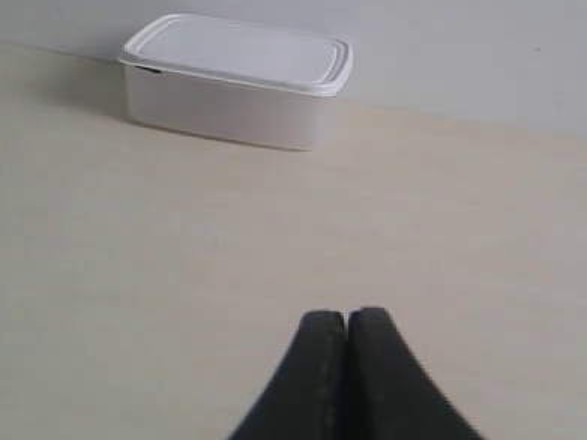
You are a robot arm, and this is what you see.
What's the straight distance from pixel (261,301) over to pixel (51,400) in centimetres? Just the number.

13.0

Where in the image can you see a white container?

(236,78)

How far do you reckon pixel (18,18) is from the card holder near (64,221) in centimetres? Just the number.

not in view

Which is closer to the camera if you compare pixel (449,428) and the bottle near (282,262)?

no bottle in this image

